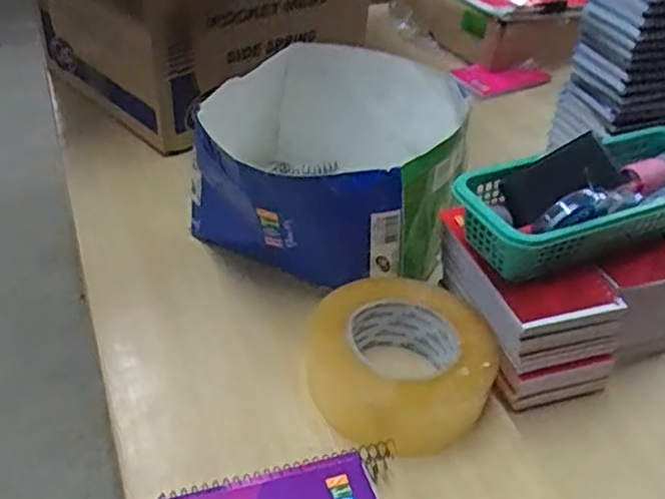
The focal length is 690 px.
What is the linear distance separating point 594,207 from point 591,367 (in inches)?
5.00

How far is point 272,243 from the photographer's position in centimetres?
57.8

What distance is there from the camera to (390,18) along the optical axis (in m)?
1.170

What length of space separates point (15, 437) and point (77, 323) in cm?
41.6

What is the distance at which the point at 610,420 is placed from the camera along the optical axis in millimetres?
521

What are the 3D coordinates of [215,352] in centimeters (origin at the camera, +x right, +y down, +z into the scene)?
(-9.1, 8.0, 53.9)

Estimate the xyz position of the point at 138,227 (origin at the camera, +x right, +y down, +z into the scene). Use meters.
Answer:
(-0.238, -0.026, 0.848)

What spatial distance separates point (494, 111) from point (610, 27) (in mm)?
265

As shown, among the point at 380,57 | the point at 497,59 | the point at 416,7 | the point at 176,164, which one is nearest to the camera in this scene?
the point at 380,57

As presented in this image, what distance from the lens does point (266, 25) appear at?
30.87 inches

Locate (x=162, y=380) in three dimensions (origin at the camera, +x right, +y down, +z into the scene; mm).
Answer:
(-127, 98, 518)

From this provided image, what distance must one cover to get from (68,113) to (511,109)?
0.594 metres

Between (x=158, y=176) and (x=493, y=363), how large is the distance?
0.475 metres

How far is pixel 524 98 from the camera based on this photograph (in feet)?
3.303

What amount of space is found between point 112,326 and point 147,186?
0.307 meters

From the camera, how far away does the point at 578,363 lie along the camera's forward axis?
1.670 feet

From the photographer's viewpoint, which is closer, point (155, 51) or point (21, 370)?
point (155, 51)

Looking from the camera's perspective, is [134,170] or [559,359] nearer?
[559,359]

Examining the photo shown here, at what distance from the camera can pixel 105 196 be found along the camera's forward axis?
828mm

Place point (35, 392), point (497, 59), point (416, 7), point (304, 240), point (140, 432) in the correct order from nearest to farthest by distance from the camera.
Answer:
point (140, 432) → point (304, 240) → point (497, 59) → point (416, 7) → point (35, 392)

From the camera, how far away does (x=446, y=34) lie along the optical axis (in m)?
1.100

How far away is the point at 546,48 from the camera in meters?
1.055

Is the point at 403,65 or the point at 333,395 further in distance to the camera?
the point at 403,65
